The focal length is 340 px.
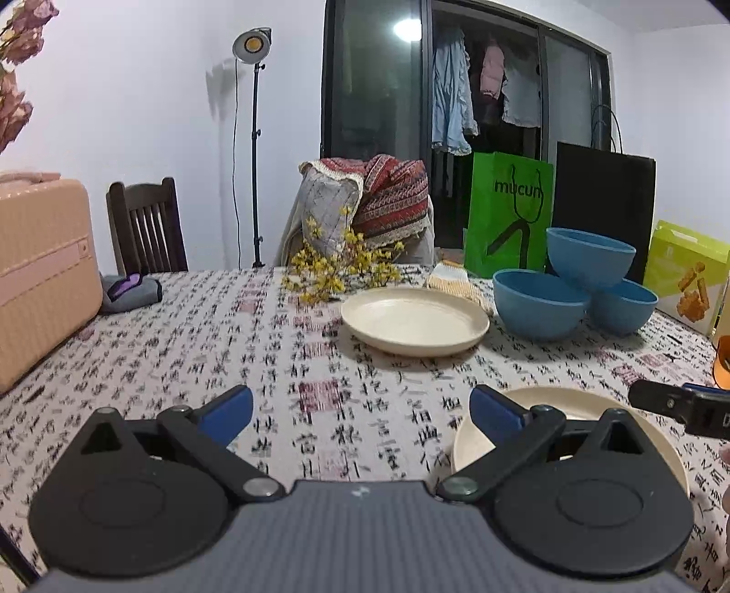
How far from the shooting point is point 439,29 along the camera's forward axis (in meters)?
2.10

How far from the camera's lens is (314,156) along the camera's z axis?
1822mm

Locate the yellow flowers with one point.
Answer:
(338, 269)

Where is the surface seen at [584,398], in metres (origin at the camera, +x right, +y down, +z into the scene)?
(0.209, 0.089, 0.262)

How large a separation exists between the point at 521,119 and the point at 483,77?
62.1 cm

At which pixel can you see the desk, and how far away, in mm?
(183, 329), 440 mm

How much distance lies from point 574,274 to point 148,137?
3.954 ft

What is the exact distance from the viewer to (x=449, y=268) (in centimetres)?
64.9

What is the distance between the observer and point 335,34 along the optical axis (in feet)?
5.32

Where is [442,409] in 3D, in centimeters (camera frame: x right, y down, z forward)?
(7.5, 9.9, 30.2)

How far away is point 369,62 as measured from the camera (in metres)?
1.77

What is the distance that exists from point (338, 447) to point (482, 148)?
327.3 cm

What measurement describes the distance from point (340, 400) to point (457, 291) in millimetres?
324

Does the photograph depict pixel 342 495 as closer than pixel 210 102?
Yes

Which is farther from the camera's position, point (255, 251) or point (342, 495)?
point (255, 251)

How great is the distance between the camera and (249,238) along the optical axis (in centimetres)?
179.0

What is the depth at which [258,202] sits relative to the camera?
5.659 feet

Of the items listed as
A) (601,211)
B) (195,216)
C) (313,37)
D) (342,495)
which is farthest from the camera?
(313,37)

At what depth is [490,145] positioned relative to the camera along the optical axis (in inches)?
113.06
